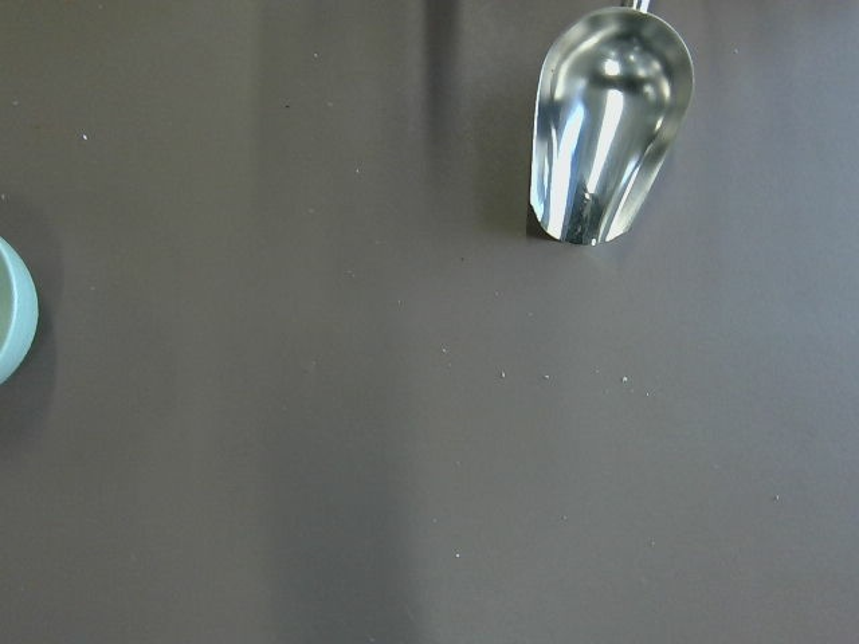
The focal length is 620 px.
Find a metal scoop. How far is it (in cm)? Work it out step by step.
Location: (615, 77)
Edge pixels: (538, 94), (669, 146)
Size in the image = √((669 − 538)² + (146 − 94)²) = 141 px
Real size ≈ 9.2 cm
Distance from the camera = focal length × real size ÷ size in the image = 620 × 9.2 ÷ 141 = 40.5 cm
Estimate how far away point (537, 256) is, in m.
0.430
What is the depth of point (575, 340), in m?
0.422
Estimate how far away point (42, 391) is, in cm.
43.3
